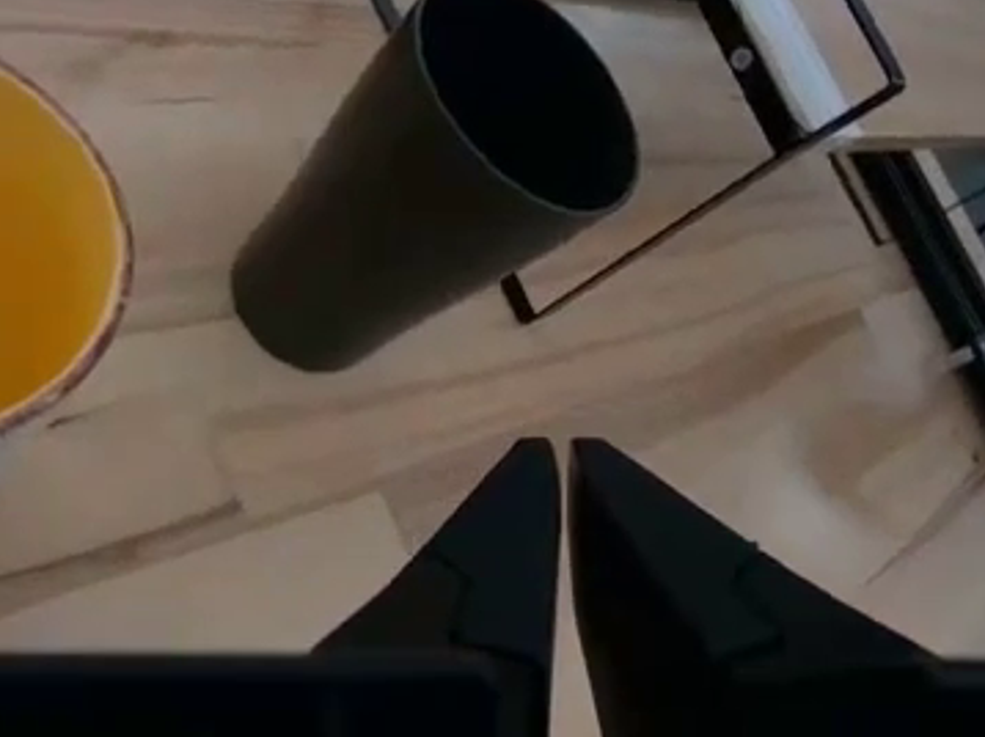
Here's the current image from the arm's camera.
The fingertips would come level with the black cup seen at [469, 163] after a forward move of 11.9 centimetres.
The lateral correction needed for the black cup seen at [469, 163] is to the left.
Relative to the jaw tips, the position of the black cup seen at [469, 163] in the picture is higher.
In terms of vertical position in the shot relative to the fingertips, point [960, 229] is further up.
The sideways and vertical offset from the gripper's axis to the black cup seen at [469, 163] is 1.4 centimetres left and 2.1 centimetres up.
